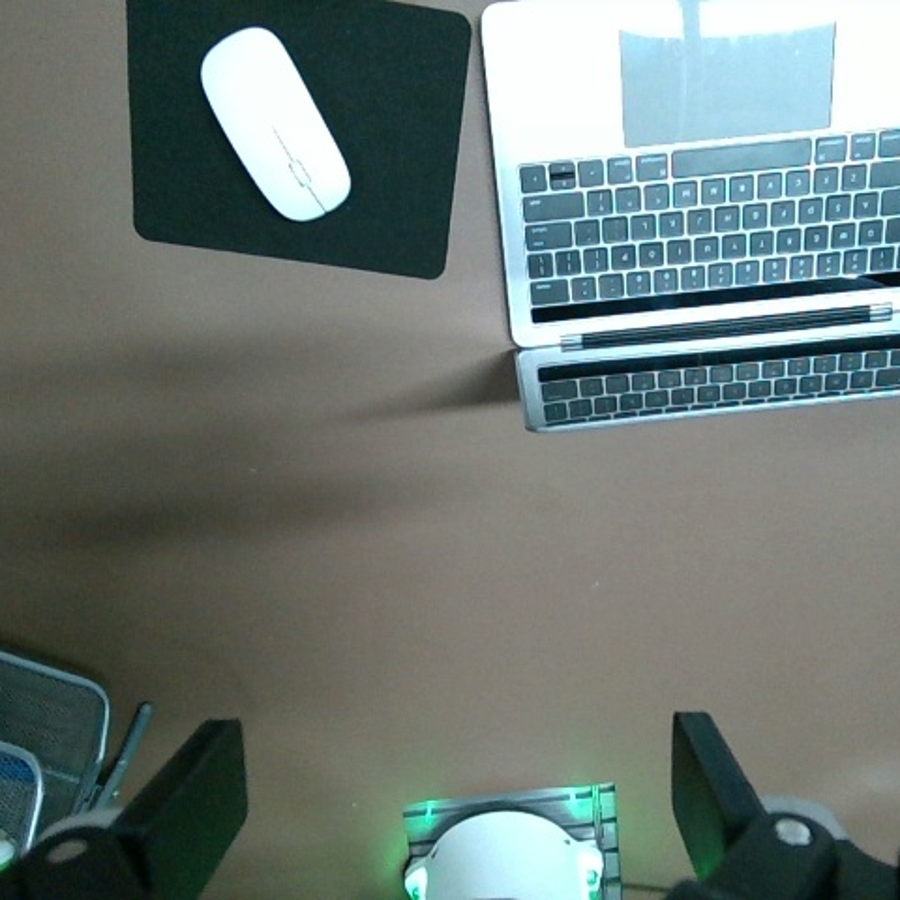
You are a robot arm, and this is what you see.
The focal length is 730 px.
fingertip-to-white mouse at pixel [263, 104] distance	40.9 cm
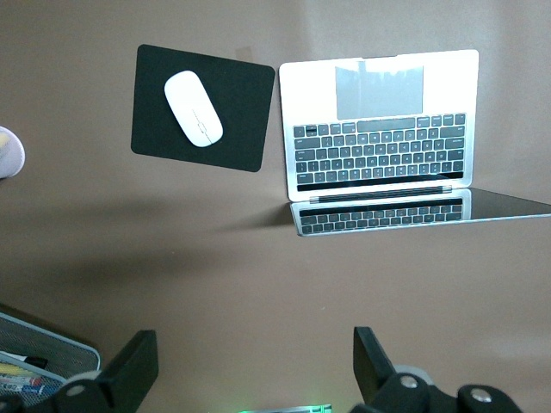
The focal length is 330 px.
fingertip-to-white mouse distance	41.4 cm
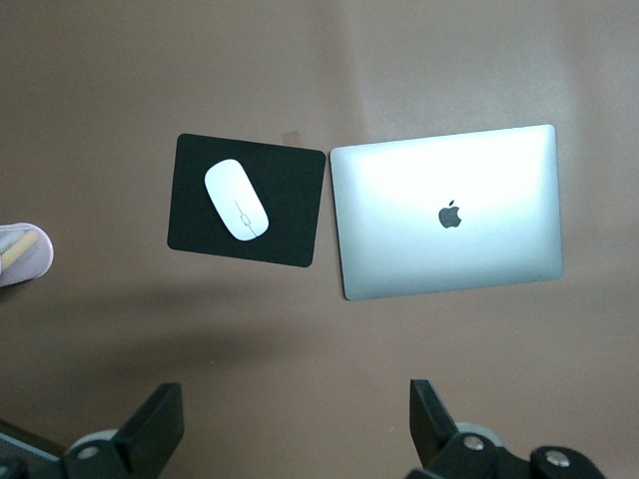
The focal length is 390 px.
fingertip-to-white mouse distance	38.2 cm
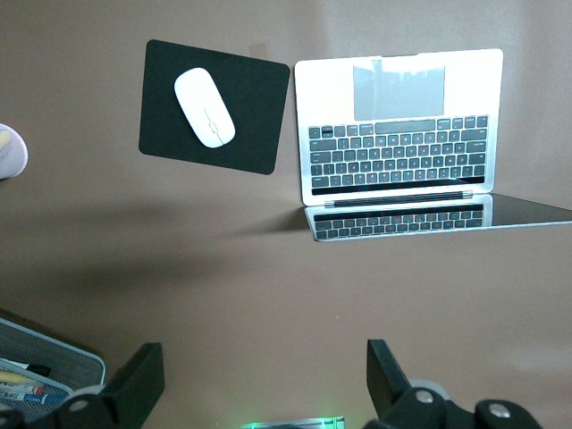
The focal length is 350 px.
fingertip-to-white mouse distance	40.9 cm
